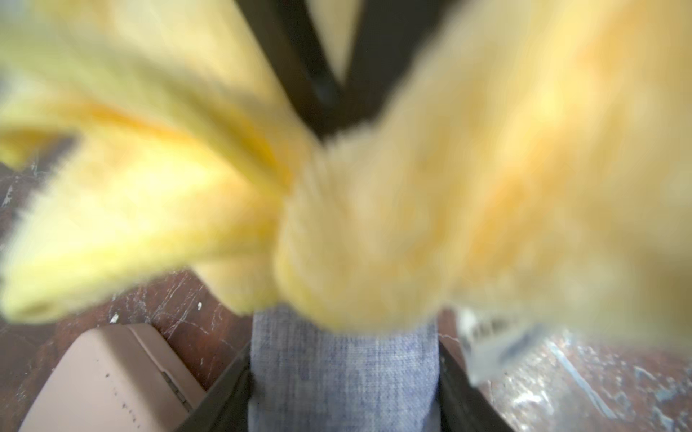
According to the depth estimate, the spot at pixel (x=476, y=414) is 6.7 cm from the camera.
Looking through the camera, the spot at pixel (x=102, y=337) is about 11.5 cm away.
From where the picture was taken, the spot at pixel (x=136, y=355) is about 11.5 cm away.
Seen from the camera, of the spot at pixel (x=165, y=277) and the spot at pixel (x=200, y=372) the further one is the spot at pixel (x=165, y=277).
